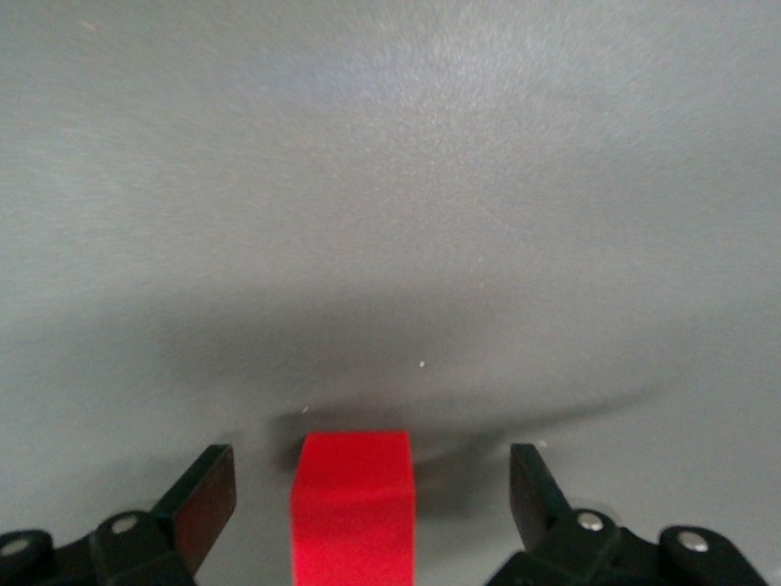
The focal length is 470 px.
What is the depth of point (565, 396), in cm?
15.6
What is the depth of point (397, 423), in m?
0.155
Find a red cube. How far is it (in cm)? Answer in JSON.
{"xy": [353, 507], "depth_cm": 11.9}
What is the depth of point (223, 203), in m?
0.140
